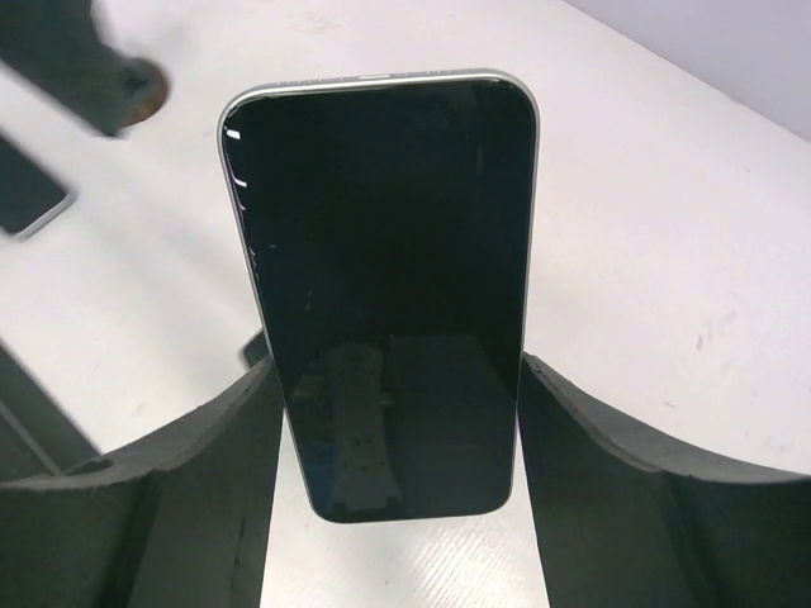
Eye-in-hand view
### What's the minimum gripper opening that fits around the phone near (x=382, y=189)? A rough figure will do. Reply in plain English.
I'd say 69 mm.

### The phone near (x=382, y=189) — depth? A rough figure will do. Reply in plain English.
112 mm, roughly.

